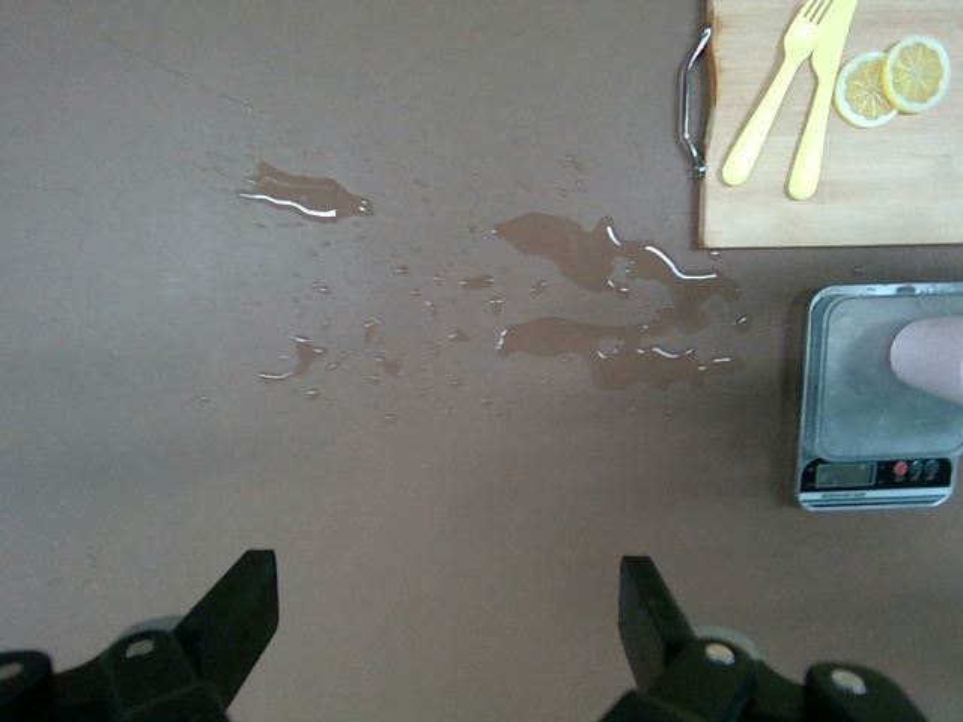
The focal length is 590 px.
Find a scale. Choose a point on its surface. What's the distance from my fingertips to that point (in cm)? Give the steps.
Where the fingertips would meet: pixel (449, 587), depth ≈ 16.4 cm
Scale: pixel (880, 442), depth ≈ 50.1 cm
Forward = object depth - fingertip depth = 50.1 - 16.4 = 33.7 cm
Right of the fingertips ≈ 35.3 cm
Down from the fingertips ≈ 0.3 cm
Total distance = √(forward² + right² + down²) = √(33.7² + 35.3² + 0.3²) = 48.8 cm
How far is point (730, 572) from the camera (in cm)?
56.0
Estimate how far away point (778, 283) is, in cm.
51.3
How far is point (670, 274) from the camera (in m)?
0.51
